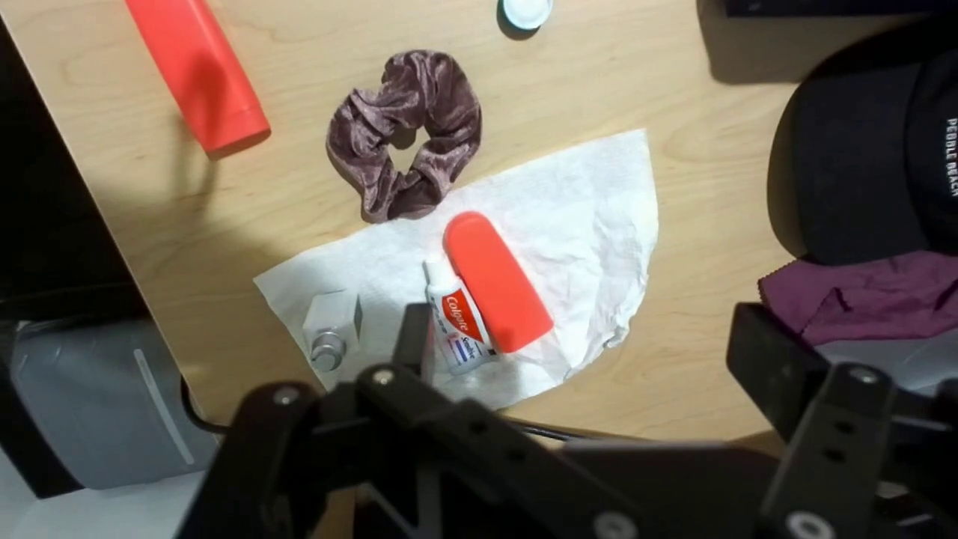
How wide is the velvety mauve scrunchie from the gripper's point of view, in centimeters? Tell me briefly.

9.5 centimeters or so.

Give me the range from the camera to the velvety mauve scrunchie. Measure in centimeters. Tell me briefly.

32.0 centimeters or so.

